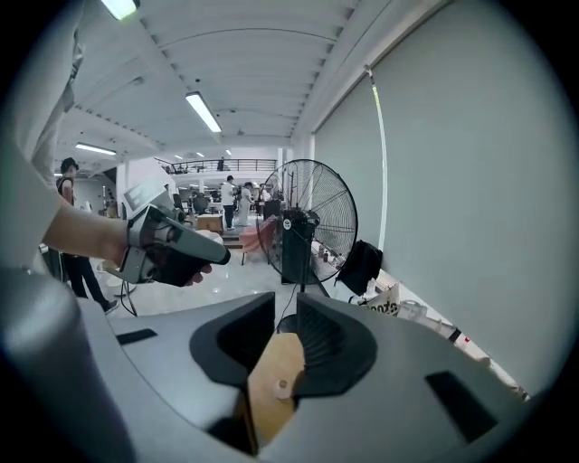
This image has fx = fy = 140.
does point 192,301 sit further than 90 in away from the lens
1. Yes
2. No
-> 2. No
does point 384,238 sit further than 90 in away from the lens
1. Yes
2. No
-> 2. No
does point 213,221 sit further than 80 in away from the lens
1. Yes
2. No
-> 1. Yes
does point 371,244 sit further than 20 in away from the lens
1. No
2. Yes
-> 2. Yes
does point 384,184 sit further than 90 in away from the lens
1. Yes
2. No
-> 2. No
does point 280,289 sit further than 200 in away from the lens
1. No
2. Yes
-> 1. No
